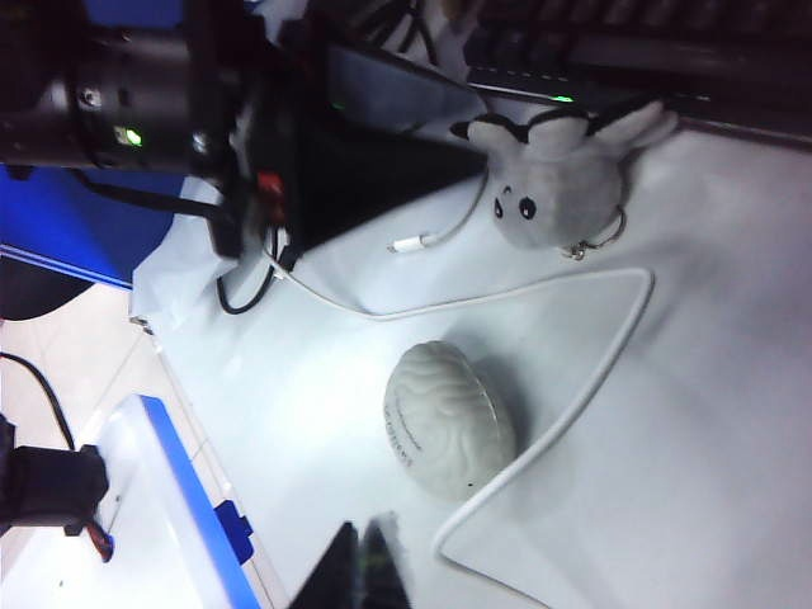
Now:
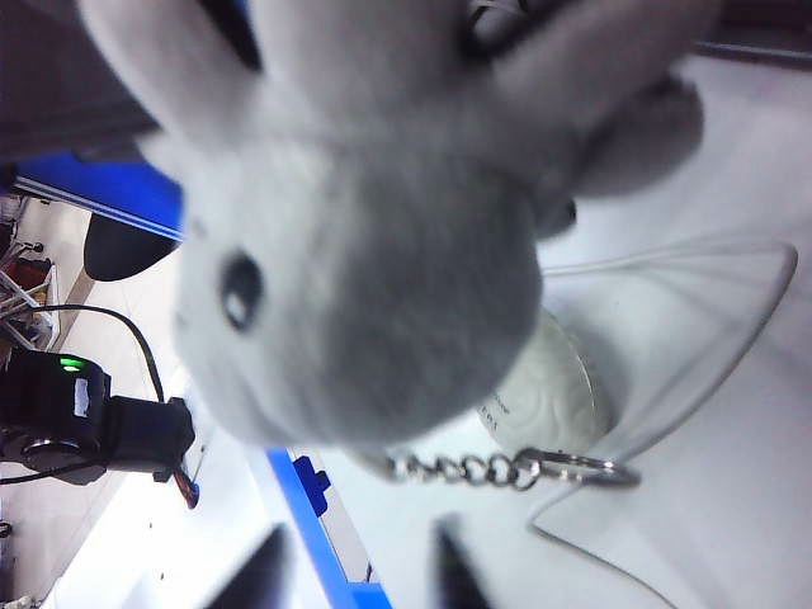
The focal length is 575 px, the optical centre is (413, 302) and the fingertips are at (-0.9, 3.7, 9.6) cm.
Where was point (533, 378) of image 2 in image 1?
[441, 415]
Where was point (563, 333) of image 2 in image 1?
[472, 370]
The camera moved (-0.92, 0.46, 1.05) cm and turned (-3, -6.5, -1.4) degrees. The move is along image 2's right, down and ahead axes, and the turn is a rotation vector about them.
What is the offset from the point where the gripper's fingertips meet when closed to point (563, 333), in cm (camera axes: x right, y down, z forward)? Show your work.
In image 1: (472, 370)
Lens distortion: small
Without the rotation = (472, 370) rotated by (3, 6.5, 1.4) degrees = (537, 343)
Parallax in x = 537 - 563 = -26 px
Pixels from centre = 537 - 413 = 124 px
Depth = (focal length * move right - pixels from centre * move ahead) / parallax = (575 * (-0.92) - 124 * 1.05) / (-26) = (-529 - 130.2) / (-26) = -659.2 / (-26) = 25.4 cm
Right of the camera = (x - centre x) * depth / focal length = (563 - 413) * 25.4 / 575 = 6.6 cm
Down from the camera = (y - centre y) * depth / focal length = (333 - 302) * 25.4 / 575 = 1.4 cm
From the fingertips = (right, down, depth) - fingertips = (6.6, 1.4, 25.4) - (-0.9, 3.7, 9.6) = (7.5, -2.3, 15.8) cm
Would closing now pinch that exact spot? no
